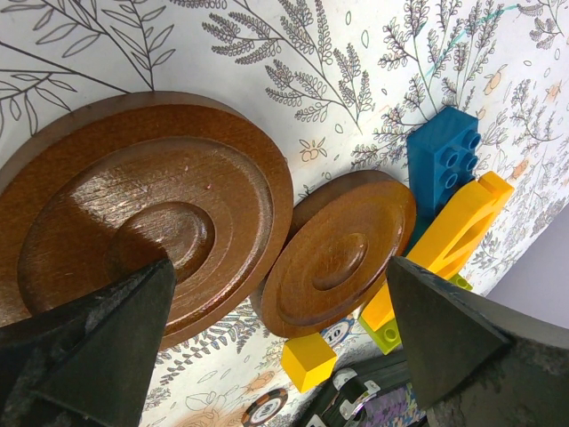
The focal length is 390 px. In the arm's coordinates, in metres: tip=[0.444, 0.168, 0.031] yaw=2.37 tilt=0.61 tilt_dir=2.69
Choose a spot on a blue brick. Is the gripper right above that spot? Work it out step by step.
Blue brick: at (443, 141)
Spot straight below the gripper: (255, 239)
Gap right in the picture ≈ 0.106 m
Gap up in the picture ≈ 0.015 m
Picture right, in the arm's axes = (cos(yaw), sin(yaw)) = (cos(2.37), sin(2.37)) = (-0.717, 0.697)
Picture up, in the arm's axes = (-sin(yaw), cos(yaw)) = (-0.697, -0.717)
Move = gap right * picture right + gap up * picture up = 0.106 * (-0.717, 0.697) + 0.015 * (-0.697, -0.717) = (-0.086, 0.063) m
Goal = tip + move = (0.444, 0.168) + (-0.086, 0.063) = (0.358, 0.231) m
Length of the move = sqrt((-0.086)^2 + 0.063^2) = 0.107 m
Lined up (within 0.02 m)? 0.107 >= 0.02, so no
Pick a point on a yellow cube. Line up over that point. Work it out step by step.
Yellow cube: at (309, 358)
Spot straight below the gripper: (255, 239)
Gap right in the picture ≈ 0.030 m
Gap up in the picture ≈ -0.115 m
Picture right, in the arm's axes = (cos(yaw), sin(yaw)) = (cos(2.37), sin(2.37)) = (-0.717, 0.697)
Picture up, in the arm's axes = (-sin(yaw), cos(yaw)) = (-0.697, -0.717)
Move = gap right * picture right + gap up * picture up = 0.030 * (-0.717, 0.697) + (-0.115) * (-0.697, -0.717) = (0.059, 0.103) m
Goal = tip + move = (0.444, 0.168) + (0.059, 0.103) = (0.503, 0.271) m
Length of the move = sqrt(0.059^2 + 0.103^2) = 0.119 m
Lined up to begin with (within 0.02 m)? 0.119 >= 0.02, so no
